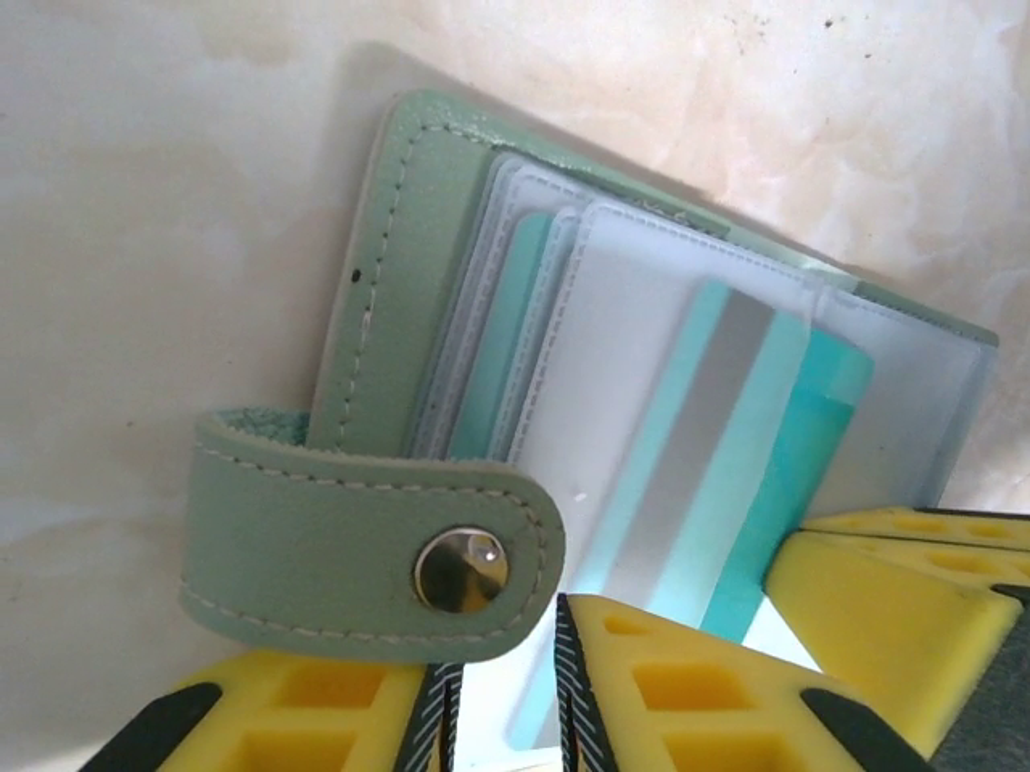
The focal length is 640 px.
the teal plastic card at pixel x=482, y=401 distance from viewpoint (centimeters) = 8.8
